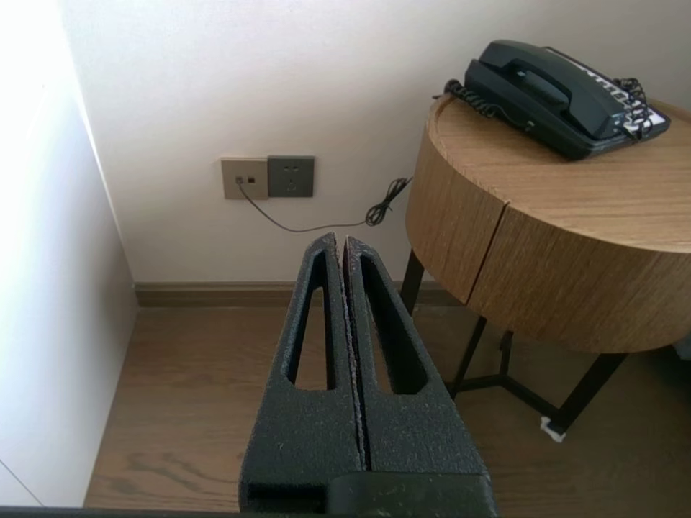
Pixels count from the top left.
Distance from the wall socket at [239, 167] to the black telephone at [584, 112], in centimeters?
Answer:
58.1 cm.
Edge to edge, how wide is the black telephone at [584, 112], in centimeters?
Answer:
10.3 cm.
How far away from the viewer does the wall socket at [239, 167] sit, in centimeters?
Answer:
90.5 cm.
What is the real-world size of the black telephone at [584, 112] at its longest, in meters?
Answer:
0.241 m.
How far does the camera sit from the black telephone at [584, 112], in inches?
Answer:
21.0 in.
